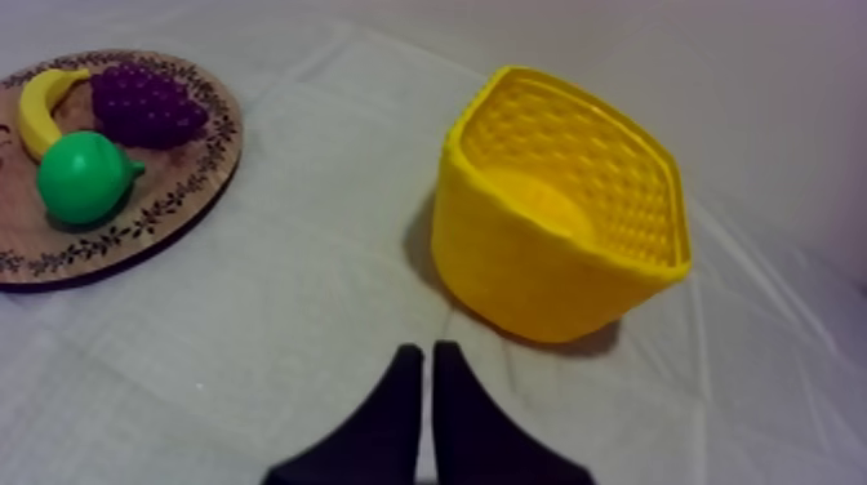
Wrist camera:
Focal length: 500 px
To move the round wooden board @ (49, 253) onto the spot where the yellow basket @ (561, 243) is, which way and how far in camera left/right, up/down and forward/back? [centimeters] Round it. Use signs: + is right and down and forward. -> (32, -1, 2)
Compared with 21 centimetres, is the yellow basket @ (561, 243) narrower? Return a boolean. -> True
